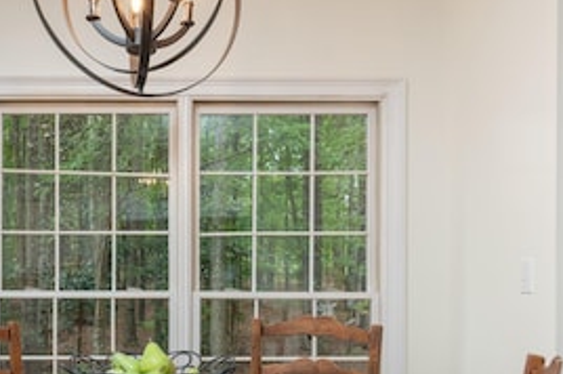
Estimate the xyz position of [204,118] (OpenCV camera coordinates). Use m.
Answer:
(-0.41, -0.34, 3.35)

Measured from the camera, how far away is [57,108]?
3.22 metres

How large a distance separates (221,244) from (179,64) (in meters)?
0.92

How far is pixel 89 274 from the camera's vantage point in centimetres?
316

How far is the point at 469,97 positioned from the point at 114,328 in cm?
202

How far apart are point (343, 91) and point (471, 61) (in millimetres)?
576

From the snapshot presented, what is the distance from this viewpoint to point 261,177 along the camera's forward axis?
3371mm

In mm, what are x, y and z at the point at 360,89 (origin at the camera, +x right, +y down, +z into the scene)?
(361, -464, 3385)

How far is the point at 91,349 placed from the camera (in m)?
3.10

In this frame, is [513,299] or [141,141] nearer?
[513,299]

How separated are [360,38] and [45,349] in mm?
2205

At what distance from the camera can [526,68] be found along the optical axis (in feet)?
9.07

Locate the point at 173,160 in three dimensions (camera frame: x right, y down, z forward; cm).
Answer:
(-56, -13, 328)

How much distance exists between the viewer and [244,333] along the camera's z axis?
10.6ft

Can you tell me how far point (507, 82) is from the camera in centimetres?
291

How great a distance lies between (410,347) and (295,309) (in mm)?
584

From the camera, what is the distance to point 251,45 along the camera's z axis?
3.31 meters

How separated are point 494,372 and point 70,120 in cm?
231

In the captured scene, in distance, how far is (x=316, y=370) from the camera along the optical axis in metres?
2.18

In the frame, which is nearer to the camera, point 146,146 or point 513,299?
point 513,299

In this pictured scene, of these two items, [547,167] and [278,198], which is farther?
[278,198]
